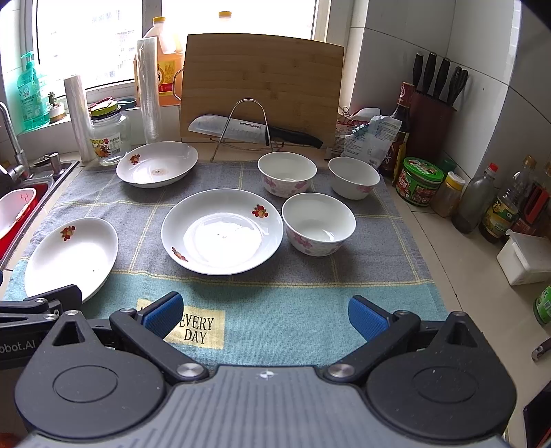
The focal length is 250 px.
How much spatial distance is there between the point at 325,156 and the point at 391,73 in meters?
0.30

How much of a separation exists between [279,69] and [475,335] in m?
0.58

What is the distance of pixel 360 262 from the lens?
0.39 metres

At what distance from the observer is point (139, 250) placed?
36.9 centimetres

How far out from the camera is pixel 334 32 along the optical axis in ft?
1.69

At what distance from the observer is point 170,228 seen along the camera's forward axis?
0.38 m

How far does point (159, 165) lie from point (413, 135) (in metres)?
0.61

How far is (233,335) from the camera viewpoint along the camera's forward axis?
0.953 ft

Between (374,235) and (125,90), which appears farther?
(125,90)

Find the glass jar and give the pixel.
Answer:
[108, 138]

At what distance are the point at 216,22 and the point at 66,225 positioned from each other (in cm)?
56.3

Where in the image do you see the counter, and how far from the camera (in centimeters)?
(448, 248), 42.9 centimeters

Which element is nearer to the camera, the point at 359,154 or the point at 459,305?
the point at 459,305

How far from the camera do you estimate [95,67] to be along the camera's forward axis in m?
0.56

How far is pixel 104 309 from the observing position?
0.29 m

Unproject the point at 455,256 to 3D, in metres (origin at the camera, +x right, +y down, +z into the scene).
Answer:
(0.383, 0.042, 0.414)

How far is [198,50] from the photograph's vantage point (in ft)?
1.46

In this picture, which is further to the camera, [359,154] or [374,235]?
[359,154]

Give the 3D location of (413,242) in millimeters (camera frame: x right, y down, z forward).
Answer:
(278, 12, 429)
